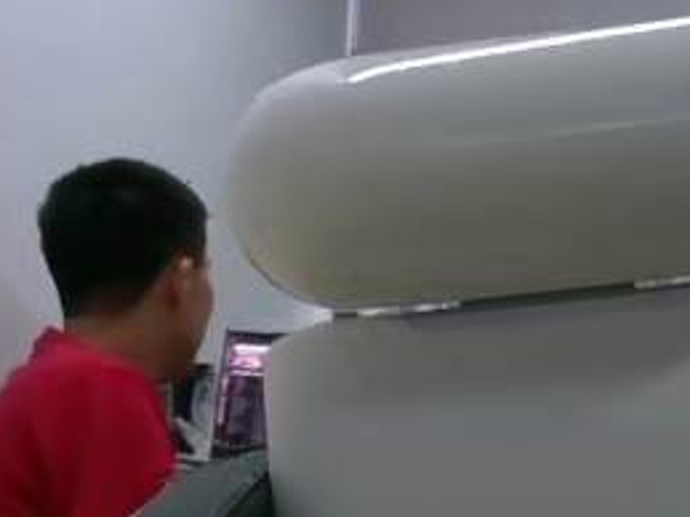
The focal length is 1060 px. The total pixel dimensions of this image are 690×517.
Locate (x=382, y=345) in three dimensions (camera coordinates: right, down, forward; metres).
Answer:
(0.003, 0.008, 0.093)

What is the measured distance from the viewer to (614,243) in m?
0.087

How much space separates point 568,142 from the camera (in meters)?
0.085

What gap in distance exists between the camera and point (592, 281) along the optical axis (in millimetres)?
91

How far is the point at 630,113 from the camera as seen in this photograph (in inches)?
3.33

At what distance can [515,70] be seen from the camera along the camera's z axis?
0.088 metres

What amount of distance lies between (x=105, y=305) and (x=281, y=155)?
115.3cm

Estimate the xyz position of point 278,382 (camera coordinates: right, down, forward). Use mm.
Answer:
(-6, 11, 96)

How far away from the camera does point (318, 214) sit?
8.9 cm

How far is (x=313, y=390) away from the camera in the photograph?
0.306 feet

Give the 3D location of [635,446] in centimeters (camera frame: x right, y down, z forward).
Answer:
(2.5, 1.6, 8.7)

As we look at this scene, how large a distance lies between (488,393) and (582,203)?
0.71 inches

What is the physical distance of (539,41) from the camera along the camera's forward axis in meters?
0.091

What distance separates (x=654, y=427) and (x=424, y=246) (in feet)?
0.082

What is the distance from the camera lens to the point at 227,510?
0.286 ft

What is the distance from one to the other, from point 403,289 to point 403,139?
1.3 centimetres
